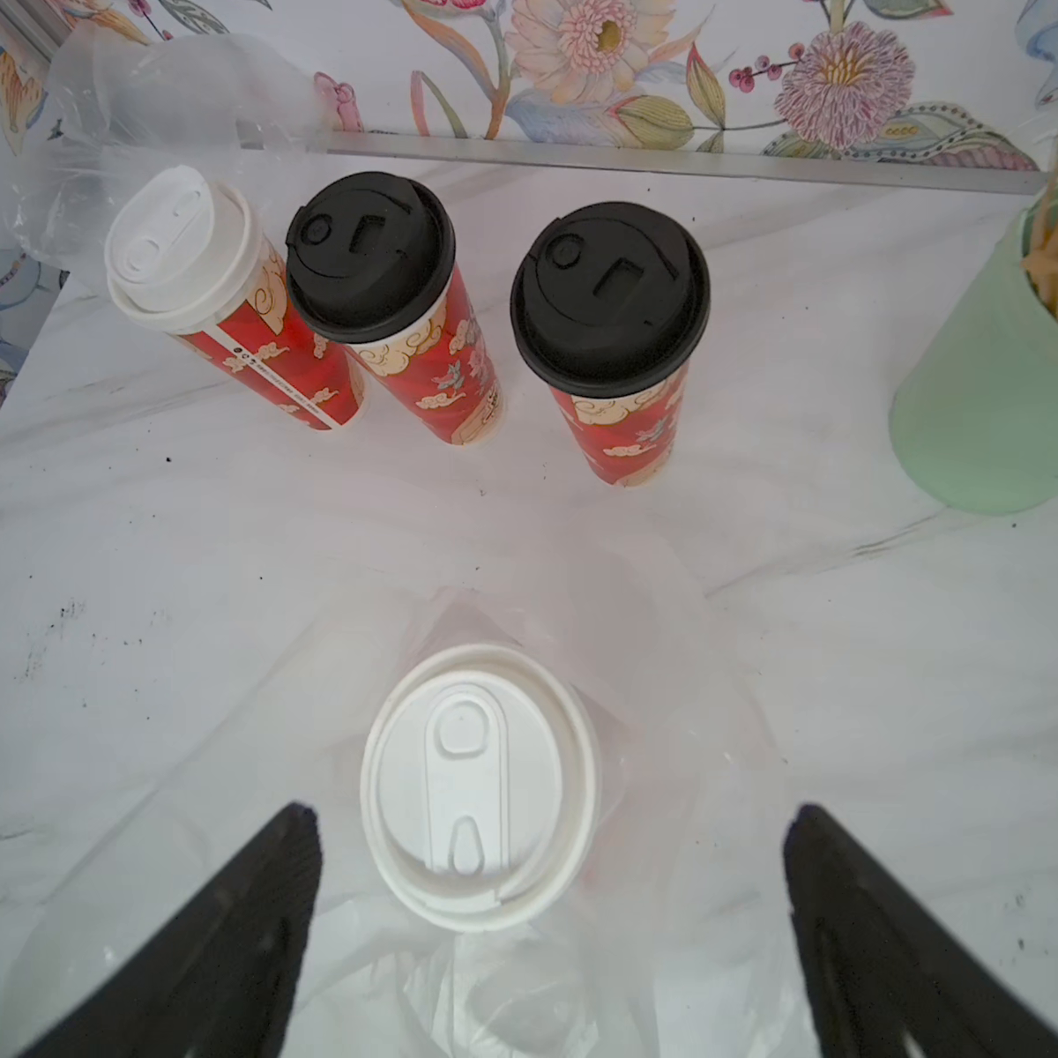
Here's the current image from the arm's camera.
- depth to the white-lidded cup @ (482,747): 8.1 inches
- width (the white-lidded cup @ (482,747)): 3.3 inches
